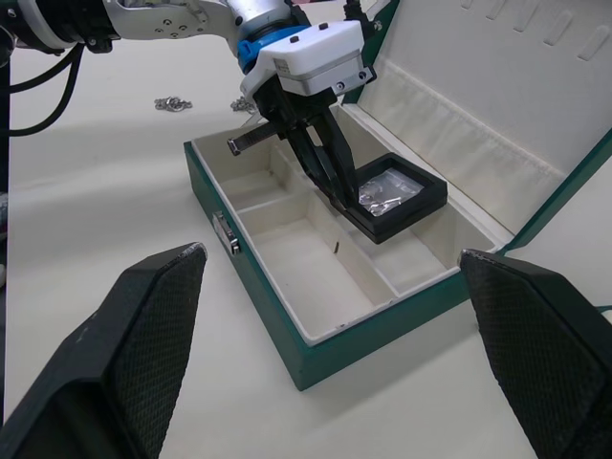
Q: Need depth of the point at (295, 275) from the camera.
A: About 30.7 cm.
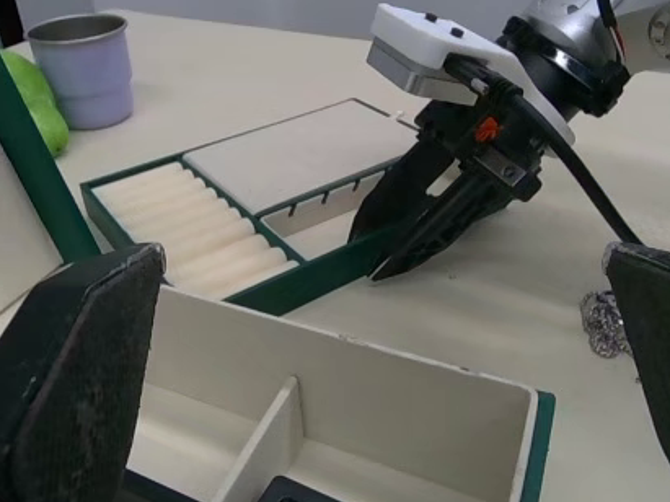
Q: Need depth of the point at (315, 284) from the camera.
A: About 31.6 cm.
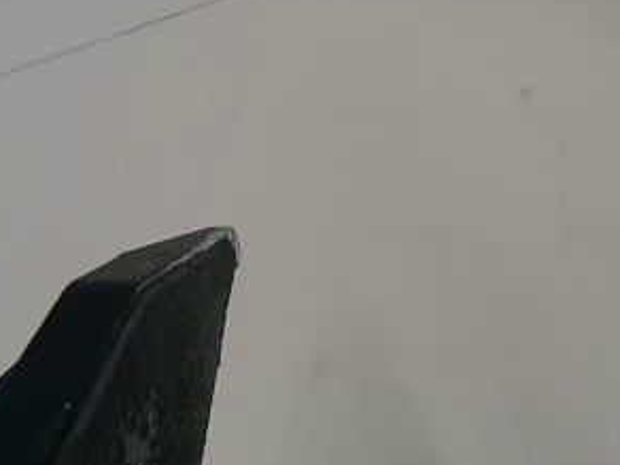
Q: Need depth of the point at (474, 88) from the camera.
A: About 25.4 cm.
